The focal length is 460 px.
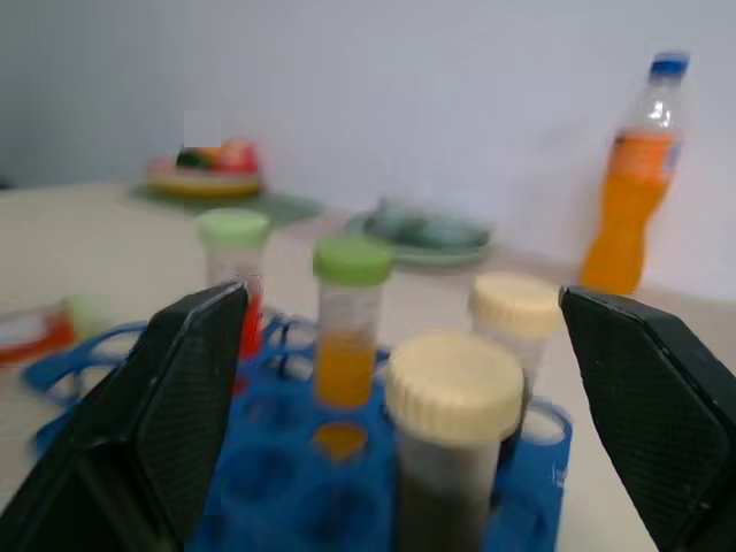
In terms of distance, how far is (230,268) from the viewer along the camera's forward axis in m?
0.226

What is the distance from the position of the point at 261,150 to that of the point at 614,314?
0.824 m

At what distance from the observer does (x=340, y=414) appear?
0.204 metres

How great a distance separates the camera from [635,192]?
1.545ft

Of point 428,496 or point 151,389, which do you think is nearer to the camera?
point 151,389

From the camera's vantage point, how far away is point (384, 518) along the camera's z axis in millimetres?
152

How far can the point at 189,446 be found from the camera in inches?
2.64

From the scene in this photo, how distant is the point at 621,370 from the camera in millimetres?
76

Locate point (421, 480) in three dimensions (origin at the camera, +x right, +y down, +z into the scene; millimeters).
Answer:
(16, 56, 122)

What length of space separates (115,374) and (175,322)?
0.011 metres

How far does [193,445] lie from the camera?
2.71 inches

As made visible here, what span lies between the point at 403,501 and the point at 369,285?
0.089 metres

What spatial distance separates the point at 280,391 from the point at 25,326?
0.201 metres

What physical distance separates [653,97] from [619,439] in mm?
493

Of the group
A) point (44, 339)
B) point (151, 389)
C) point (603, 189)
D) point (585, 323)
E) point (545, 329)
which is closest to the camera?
point (151, 389)

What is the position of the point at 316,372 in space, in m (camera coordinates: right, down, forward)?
(-0.022, 0.046, 0.216)

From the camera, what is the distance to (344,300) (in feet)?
0.645

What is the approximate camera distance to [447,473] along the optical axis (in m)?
0.118

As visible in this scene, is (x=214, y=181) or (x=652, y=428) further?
(x=214, y=181)

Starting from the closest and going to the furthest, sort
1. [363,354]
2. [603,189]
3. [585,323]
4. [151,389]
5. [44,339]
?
[151,389] → [585,323] → [363,354] → [44,339] → [603,189]

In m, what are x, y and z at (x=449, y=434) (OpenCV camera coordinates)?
(0.021, 0.039, 0.111)

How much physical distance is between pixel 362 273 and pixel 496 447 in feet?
0.302

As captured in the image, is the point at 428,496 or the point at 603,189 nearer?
the point at 428,496
